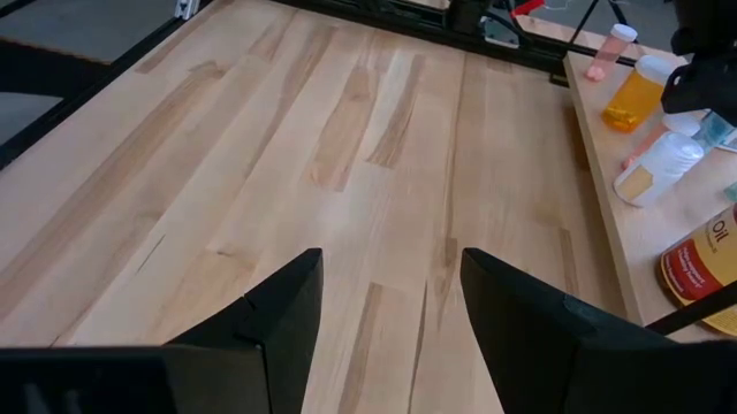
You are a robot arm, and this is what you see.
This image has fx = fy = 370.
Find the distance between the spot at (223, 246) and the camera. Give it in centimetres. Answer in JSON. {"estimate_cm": 29.5}
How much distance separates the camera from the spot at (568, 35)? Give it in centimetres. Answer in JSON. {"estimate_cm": 58.7}
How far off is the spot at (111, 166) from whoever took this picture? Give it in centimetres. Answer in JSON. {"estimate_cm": 32.7}
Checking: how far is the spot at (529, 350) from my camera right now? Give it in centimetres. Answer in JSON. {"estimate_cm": 7.4}
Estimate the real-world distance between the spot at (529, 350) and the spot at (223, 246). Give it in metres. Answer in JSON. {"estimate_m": 0.265}
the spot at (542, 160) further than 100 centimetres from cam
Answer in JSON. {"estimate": false}
